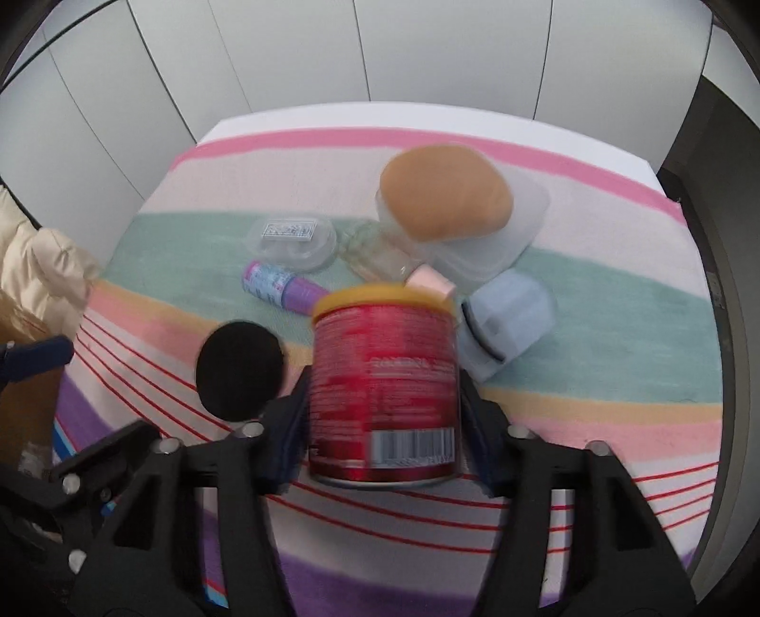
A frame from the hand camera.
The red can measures 1.9 inches across.
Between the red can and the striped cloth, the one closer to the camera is the red can.
